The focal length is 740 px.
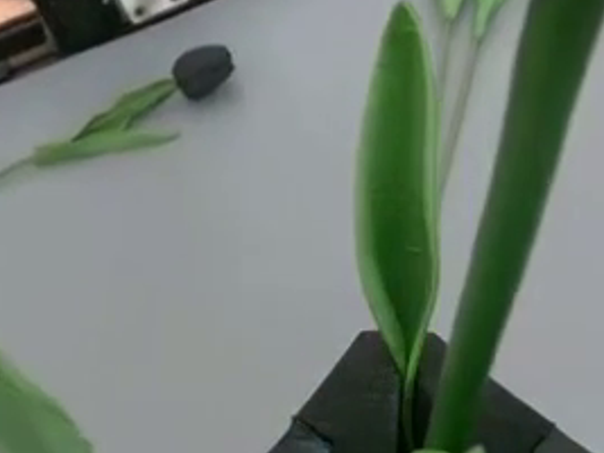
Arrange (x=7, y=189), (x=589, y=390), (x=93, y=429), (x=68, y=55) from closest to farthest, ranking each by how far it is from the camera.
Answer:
1. (x=589, y=390)
2. (x=93, y=429)
3. (x=7, y=189)
4. (x=68, y=55)

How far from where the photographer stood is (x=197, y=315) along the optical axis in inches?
17.57

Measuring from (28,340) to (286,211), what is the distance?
179mm

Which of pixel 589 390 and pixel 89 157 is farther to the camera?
pixel 89 157

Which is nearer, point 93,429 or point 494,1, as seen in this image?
point 93,429

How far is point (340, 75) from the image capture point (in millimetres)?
530

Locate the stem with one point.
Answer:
(516, 209)

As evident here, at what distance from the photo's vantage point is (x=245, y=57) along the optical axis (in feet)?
1.82

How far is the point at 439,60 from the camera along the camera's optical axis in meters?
0.52

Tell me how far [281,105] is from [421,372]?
44.6cm

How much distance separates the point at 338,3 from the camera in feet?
1.86

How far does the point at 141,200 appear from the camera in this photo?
501mm

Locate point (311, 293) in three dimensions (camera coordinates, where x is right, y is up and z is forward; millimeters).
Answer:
(6, -40, 442)

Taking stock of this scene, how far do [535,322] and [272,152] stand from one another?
0.682 ft

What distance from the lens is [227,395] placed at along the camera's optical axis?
1.366 feet

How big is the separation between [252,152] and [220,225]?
6.0cm

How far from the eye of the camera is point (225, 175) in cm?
50.0

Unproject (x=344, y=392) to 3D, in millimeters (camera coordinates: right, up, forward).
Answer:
(5, -19, 82)
